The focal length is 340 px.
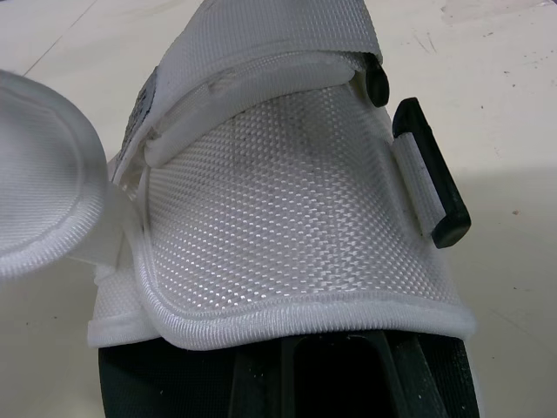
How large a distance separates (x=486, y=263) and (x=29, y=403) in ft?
0.486

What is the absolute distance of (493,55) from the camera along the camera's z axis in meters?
0.172

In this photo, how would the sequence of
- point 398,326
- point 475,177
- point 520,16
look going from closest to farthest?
point 398,326 < point 475,177 < point 520,16

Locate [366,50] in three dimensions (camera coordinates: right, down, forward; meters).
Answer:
(0.020, -0.036, 0.076)

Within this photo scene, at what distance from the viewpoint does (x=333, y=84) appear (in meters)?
0.078

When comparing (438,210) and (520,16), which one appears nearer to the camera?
(438,210)

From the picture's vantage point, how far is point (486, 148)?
0.440 feet

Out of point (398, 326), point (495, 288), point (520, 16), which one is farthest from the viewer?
point (520, 16)

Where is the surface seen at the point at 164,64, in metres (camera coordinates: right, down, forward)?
(-0.029, -0.037, 0.087)

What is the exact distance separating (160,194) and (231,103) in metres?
0.029

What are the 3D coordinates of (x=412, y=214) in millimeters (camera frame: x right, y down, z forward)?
(29, 1, 75)

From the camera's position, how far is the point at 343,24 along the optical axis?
7.6cm

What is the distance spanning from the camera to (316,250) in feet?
0.214

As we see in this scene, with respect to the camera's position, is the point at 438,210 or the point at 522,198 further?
the point at 522,198

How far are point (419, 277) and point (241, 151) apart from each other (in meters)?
0.046

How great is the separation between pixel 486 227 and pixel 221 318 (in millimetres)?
95

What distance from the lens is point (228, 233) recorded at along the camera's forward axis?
0.235ft

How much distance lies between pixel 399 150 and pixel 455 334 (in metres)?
0.041

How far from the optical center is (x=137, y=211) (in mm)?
88

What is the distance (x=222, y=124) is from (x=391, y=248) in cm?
4.6

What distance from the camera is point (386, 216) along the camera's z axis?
71 mm

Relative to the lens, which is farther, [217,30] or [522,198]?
[522,198]

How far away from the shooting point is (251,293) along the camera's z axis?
64mm
